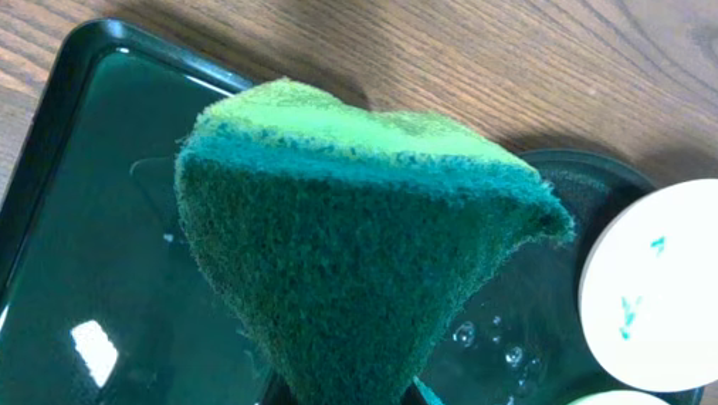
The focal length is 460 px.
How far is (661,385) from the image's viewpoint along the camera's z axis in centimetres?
40.5

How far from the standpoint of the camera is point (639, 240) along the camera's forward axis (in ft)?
1.25

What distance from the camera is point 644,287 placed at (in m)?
0.39

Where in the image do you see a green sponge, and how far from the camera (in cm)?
(358, 239), 5.9 cm

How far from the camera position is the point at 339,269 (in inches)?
2.37

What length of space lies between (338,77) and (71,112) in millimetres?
166

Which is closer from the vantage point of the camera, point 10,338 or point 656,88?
point 10,338

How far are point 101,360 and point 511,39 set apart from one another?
14.42 inches

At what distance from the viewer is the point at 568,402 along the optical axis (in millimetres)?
392

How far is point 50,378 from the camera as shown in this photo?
27.8 centimetres

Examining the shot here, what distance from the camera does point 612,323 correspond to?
387 mm

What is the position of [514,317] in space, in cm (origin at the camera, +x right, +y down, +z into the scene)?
(12.5, 9.3, 37.3)

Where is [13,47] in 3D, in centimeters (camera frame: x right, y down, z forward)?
(-19.9, -8.9, 26.0)

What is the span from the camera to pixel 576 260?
0.39 m

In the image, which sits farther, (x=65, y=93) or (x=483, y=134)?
(x=483, y=134)

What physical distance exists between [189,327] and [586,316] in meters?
0.31

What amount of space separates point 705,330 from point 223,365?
41.7cm

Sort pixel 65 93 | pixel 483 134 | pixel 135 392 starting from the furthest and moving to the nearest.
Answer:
pixel 483 134
pixel 135 392
pixel 65 93
